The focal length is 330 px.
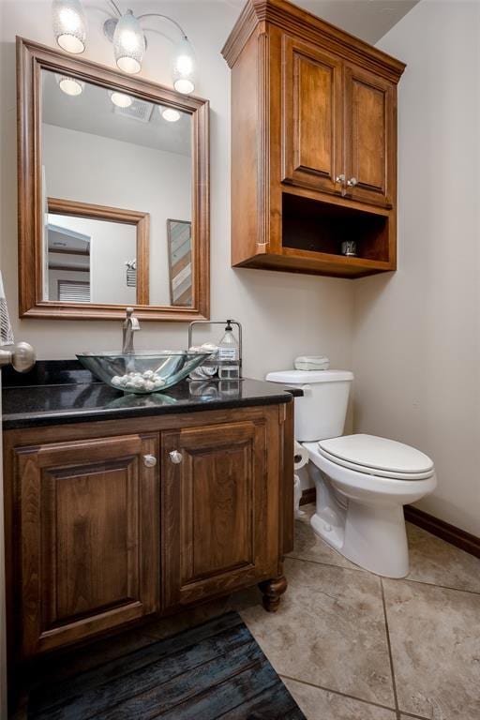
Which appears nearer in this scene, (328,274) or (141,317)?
(141,317)

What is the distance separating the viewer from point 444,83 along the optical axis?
158 centimetres

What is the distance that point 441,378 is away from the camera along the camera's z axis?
64.4 inches

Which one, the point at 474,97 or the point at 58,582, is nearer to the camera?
the point at 58,582

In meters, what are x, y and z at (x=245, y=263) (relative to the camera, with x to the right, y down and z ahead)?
(0.03, -0.47, 1.62)

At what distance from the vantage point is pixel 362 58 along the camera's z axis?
1.59m

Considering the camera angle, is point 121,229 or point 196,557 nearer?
point 196,557

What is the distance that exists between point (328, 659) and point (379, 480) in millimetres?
576

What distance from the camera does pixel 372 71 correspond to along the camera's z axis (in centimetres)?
163

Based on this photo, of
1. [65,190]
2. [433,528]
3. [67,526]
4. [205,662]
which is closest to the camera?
[67,526]

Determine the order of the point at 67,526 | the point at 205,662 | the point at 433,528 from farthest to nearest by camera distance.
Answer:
the point at 433,528
the point at 205,662
the point at 67,526

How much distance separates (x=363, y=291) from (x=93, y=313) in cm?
153

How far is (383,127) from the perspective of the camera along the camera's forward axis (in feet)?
5.51

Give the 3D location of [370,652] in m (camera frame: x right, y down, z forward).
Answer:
(0.40, 0.90, 1.02)

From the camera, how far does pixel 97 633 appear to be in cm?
89

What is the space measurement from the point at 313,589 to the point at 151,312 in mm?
1308

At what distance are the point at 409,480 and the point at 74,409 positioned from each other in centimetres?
116

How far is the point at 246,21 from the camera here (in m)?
1.41

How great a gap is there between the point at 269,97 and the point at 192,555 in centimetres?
174

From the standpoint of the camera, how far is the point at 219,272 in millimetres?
1637

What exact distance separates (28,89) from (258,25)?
0.95 m

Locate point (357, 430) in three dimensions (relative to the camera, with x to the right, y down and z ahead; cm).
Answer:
(75, 45, 211)

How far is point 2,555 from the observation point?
0.70 metres
